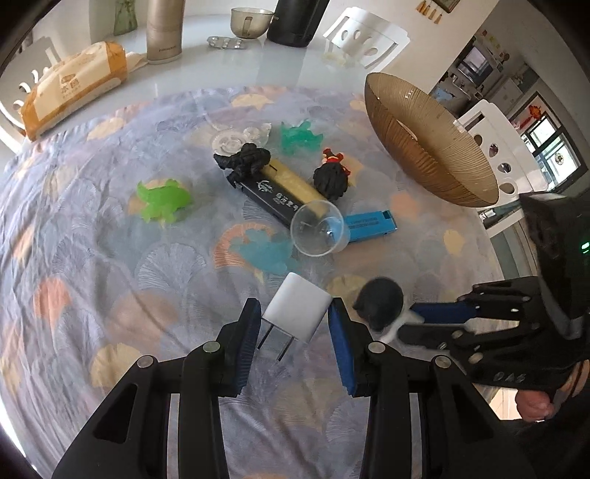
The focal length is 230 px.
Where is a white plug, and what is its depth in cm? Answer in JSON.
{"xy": [297, 316], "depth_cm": 10.4}
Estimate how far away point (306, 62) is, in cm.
35.5
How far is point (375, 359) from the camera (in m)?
0.07
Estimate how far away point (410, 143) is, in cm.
19.4
